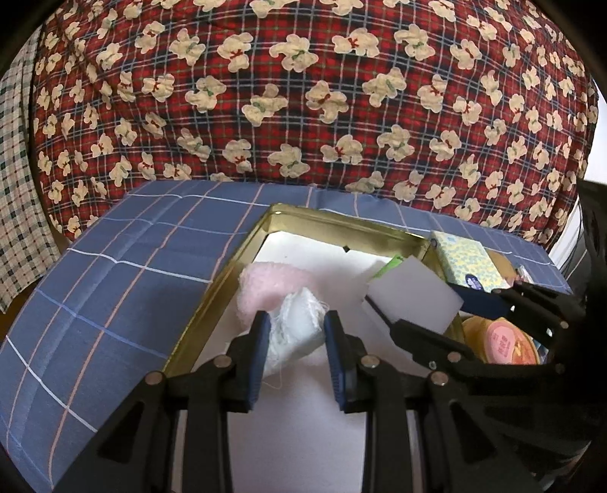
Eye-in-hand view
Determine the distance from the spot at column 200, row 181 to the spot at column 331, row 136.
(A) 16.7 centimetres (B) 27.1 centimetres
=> B
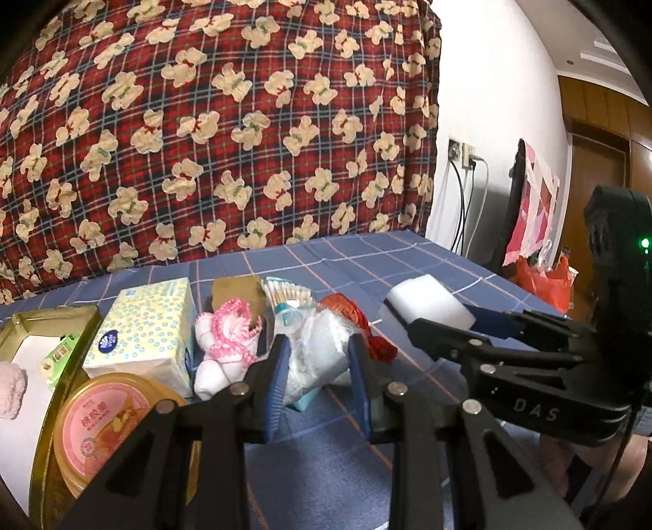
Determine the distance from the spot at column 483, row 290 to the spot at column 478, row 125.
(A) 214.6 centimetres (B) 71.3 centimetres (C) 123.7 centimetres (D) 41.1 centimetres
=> B
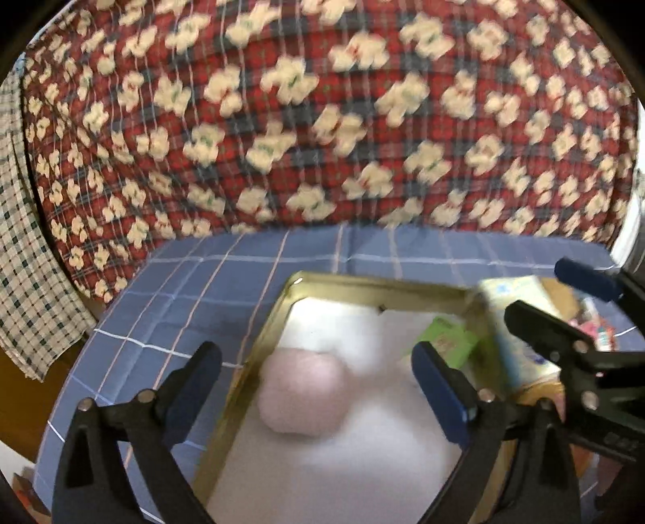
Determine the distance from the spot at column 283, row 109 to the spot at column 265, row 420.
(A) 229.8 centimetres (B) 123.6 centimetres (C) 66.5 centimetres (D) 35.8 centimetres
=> D
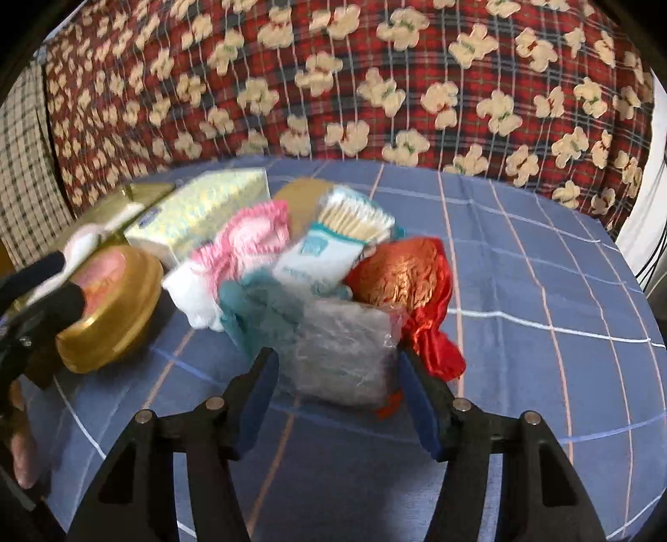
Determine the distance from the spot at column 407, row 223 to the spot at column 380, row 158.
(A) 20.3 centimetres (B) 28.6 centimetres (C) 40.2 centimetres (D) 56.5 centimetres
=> A
